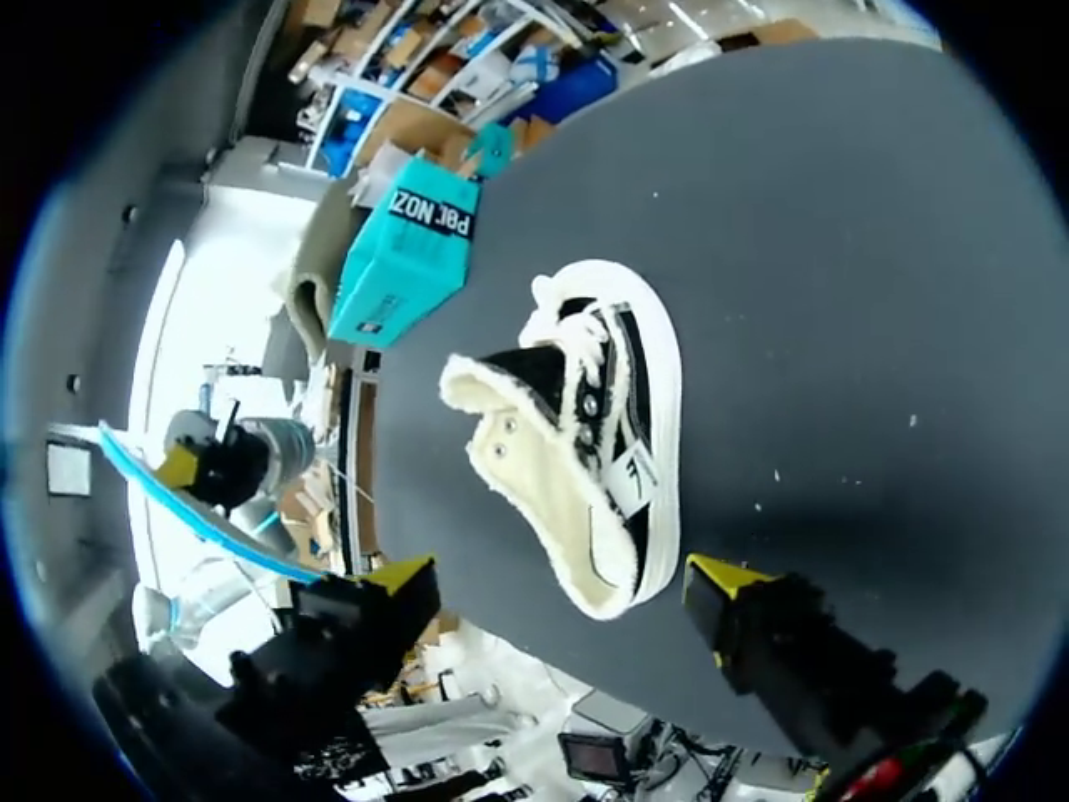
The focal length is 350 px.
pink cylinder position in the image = no pink cylinder in this image
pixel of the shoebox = (x=410, y=251)
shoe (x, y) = (x=593, y=453)
